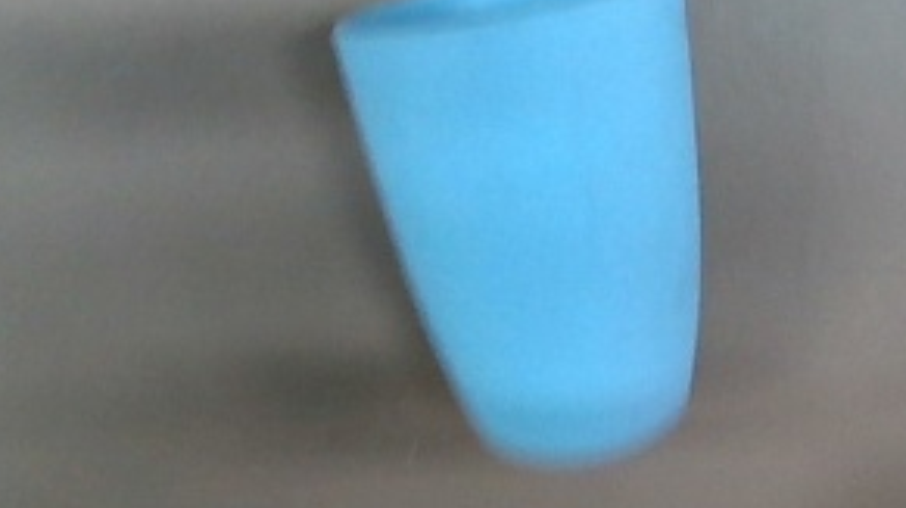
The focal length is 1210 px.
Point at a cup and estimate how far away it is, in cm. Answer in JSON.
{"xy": [518, 95], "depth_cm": 24.3}
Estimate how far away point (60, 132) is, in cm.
30.8
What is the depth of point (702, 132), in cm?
30.5
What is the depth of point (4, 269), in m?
0.318
